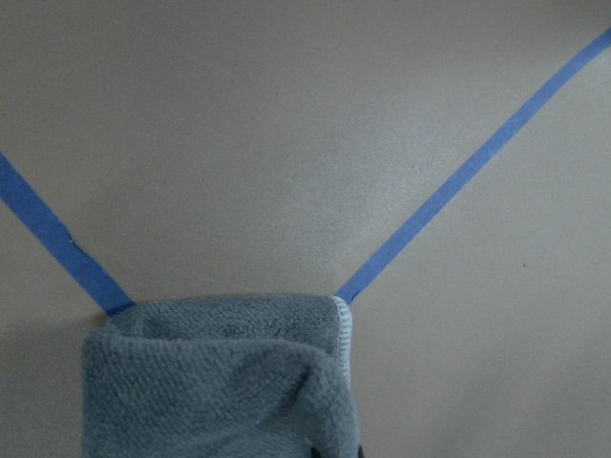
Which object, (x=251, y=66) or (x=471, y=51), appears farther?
(x=471, y=51)

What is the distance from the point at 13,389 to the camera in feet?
0.527

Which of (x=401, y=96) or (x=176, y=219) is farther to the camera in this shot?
(x=401, y=96)

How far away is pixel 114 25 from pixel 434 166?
6.63 inches

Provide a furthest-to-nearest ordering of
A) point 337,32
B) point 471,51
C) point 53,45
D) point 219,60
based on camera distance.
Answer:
point 471,51 > point 337,32 > point 219,60 > point 53,45

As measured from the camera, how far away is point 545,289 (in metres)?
0.285

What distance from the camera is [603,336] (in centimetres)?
31.2

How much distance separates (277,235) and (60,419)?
0.112 m

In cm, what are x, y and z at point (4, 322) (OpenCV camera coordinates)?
(-10.9, 3.3, 15.9)

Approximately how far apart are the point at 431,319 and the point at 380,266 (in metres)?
0.046

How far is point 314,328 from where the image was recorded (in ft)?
0.649

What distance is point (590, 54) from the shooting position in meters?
0.300

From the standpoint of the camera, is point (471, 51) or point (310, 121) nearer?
point (310, 121)

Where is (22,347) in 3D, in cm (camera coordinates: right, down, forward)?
(-10.4, 4.3, 16.2)

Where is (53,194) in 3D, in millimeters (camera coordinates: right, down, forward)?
(-94, -14, 166)

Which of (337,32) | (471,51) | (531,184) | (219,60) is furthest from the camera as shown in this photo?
(531,184)

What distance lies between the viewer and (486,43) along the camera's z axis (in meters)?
0.259

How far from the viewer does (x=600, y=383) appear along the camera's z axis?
0.311 m

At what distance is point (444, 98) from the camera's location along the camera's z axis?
246 mm

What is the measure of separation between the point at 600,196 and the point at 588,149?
3.5 cm

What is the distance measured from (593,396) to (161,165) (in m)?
0.323

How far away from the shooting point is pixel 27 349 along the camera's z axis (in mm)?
162

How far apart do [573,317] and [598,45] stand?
0.615 feet
